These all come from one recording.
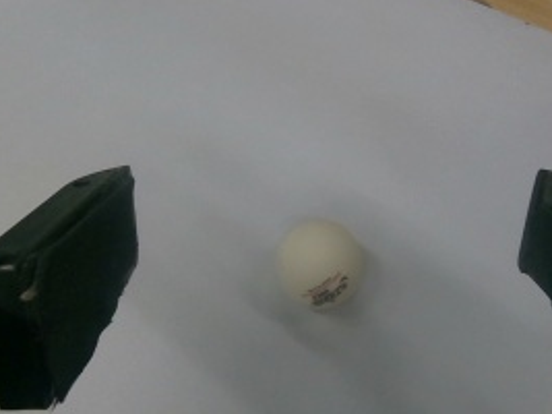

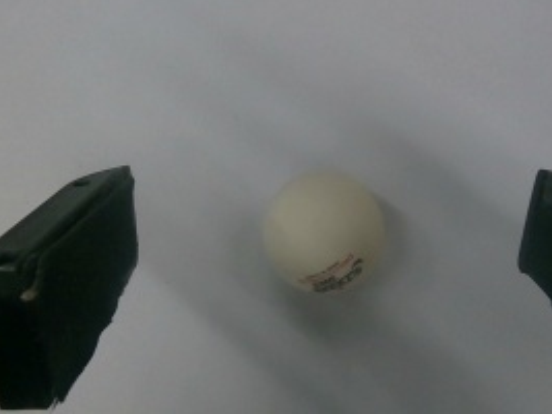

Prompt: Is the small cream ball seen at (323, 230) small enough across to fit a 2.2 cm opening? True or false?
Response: false

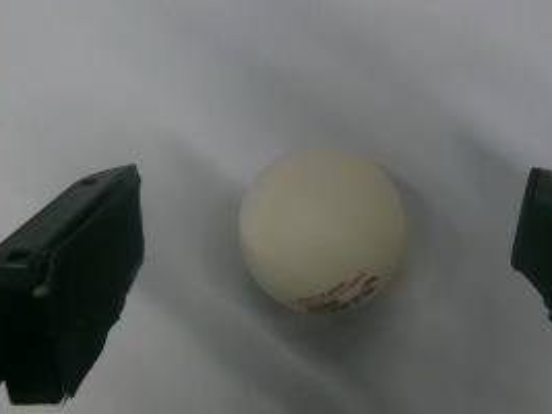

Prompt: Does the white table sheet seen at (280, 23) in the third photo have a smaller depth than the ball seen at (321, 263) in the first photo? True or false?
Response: true

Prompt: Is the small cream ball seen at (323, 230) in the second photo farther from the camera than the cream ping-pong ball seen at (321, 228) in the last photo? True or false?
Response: true

